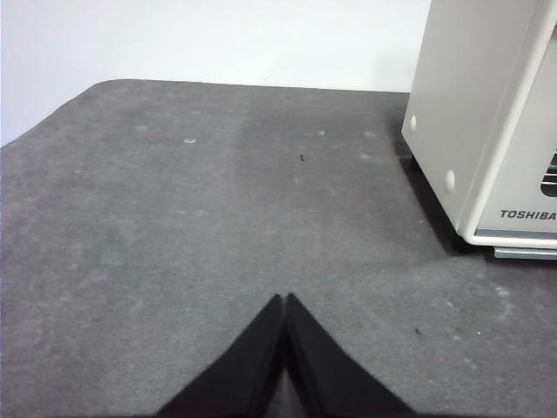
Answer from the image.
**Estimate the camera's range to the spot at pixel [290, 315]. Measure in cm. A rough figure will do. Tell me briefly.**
The spot at pixel [290, 315] is at a depth of 10 centimeters.

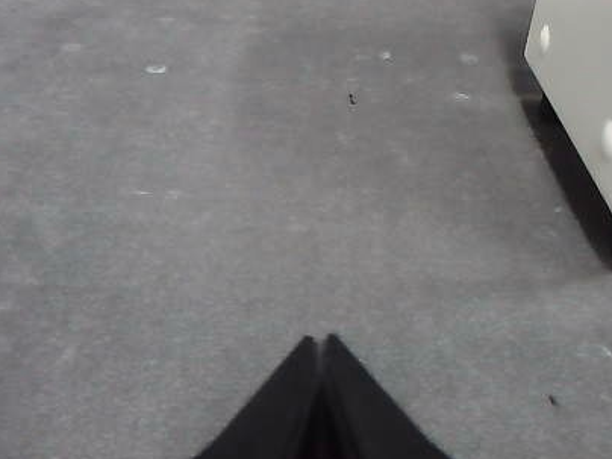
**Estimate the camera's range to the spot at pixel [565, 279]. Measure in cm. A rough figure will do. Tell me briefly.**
The spot at pixel [565, 279] is at a depth of 32 centimeters.

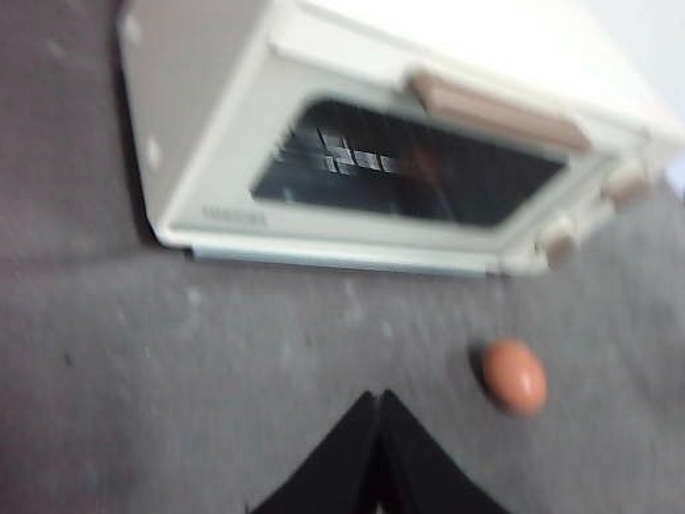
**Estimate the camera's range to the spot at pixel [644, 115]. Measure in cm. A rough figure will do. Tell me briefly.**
The spot at pixel [644, 115] is at a depth of 41 centimeters.

